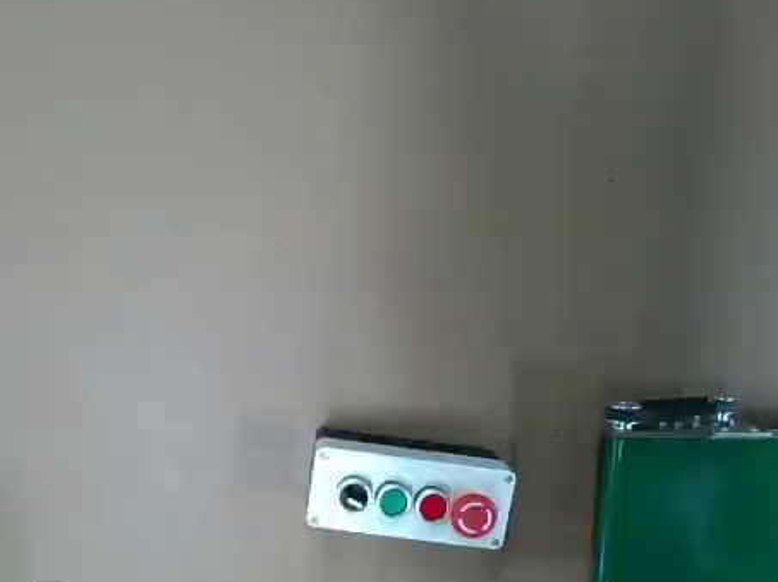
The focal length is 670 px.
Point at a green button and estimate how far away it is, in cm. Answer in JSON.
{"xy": [392, 495], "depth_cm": 55.4}
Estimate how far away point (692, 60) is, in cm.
56.1
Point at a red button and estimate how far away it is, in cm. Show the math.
Pixel: (476, 510)
Edge pixels: (452, 515), (497, 515)
Span in the image = 497 − 452 = 45 px
Real span ≈ 3.7 cm
Distance = focal length × real span ÷ span in the image = 670 × 3.7 ÷ 45 = 55.1 cm
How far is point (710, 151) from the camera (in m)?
0.575
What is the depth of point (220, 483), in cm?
63.1
